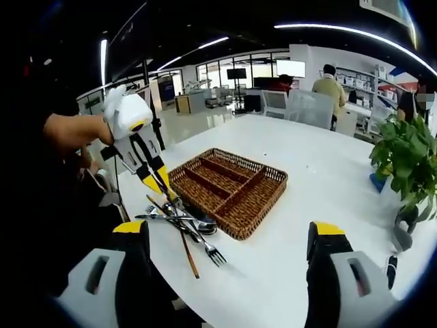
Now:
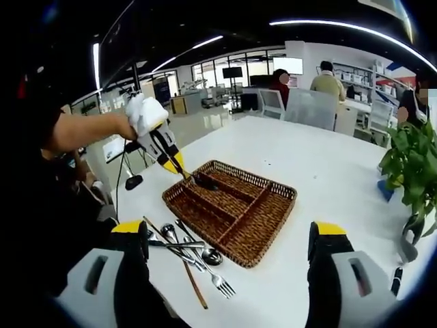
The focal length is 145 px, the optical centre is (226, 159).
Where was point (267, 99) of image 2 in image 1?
[269, 100]
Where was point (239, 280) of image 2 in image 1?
[232, 249]
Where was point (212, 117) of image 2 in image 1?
[215, 117]
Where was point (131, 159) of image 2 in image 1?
hidden
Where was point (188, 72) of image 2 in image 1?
[193, 72]
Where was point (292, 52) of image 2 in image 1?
[296, 55]
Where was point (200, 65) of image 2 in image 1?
[205, 65]
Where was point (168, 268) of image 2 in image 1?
[166, 239]
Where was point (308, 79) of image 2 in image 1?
[310, 82]
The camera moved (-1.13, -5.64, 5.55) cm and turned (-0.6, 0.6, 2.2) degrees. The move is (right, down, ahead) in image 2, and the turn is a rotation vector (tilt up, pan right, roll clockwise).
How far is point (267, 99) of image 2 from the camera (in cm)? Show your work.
Same point in image 1: (269, 100)
Lens distortion: too large to triangulate
Depth ≈ 207.8 cm
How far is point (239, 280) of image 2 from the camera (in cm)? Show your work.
Same point in image 1: (232, 249)
Lens distortion: too large to triangulate
Depth ≈ 23.4 cm
